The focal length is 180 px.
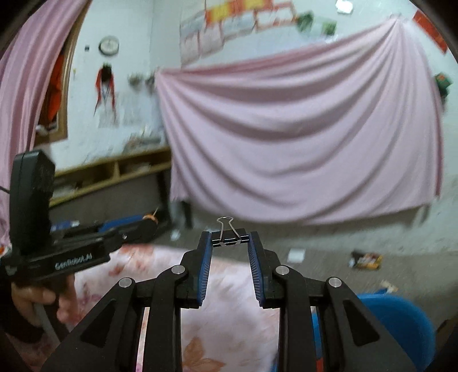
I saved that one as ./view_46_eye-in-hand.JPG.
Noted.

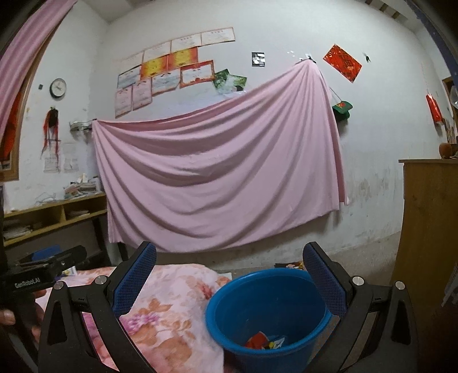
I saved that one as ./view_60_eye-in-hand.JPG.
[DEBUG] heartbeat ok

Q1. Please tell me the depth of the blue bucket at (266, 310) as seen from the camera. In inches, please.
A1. 16.3 inches

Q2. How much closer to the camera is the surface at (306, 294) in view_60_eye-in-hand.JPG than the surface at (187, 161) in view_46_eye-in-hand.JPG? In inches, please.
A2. 32.3 inches

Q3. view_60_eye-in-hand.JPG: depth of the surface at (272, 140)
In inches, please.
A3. 42.4 inches

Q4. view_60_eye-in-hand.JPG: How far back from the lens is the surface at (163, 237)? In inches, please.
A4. 45.2 inches

